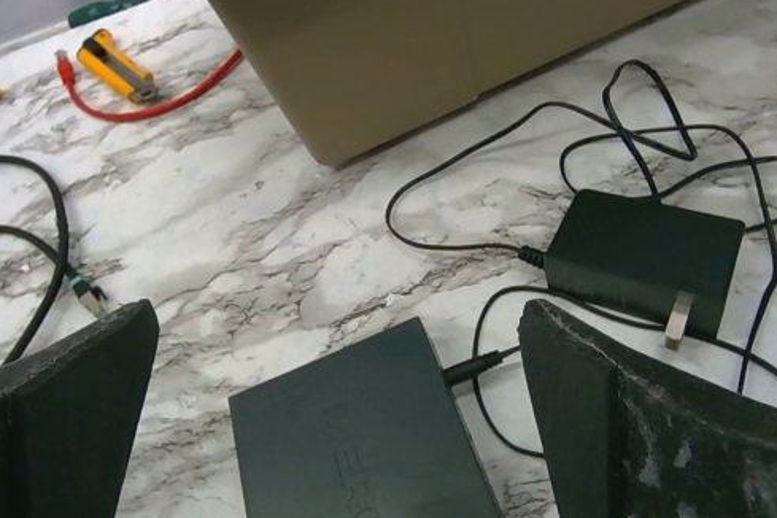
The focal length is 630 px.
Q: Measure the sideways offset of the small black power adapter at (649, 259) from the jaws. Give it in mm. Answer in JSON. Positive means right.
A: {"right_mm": 128}
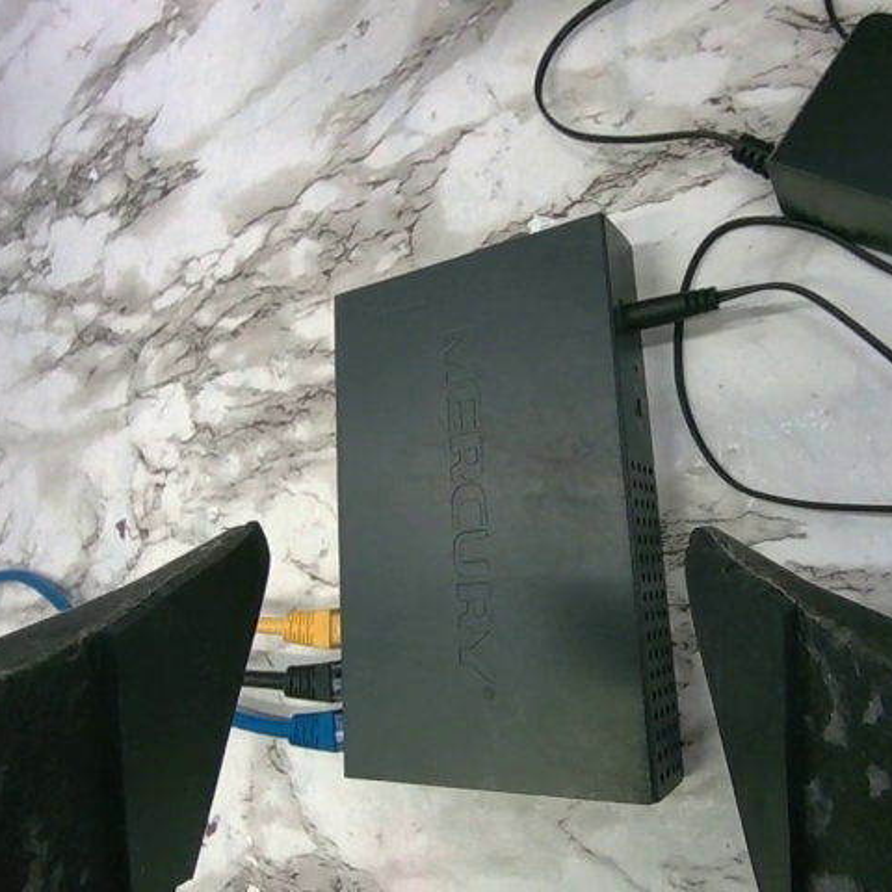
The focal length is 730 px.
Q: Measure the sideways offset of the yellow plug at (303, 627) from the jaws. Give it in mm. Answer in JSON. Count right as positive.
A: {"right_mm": -62}
